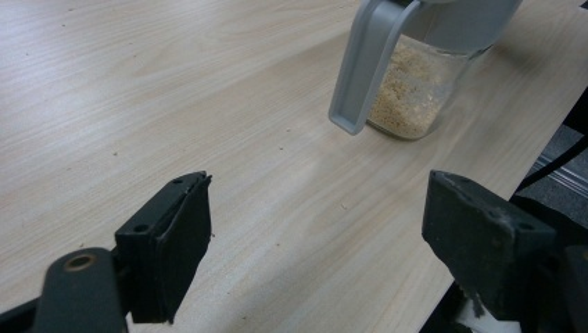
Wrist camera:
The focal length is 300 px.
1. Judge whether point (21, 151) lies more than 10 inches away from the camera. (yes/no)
no
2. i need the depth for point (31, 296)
5.0 inches
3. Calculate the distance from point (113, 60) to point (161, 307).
8.9 inches
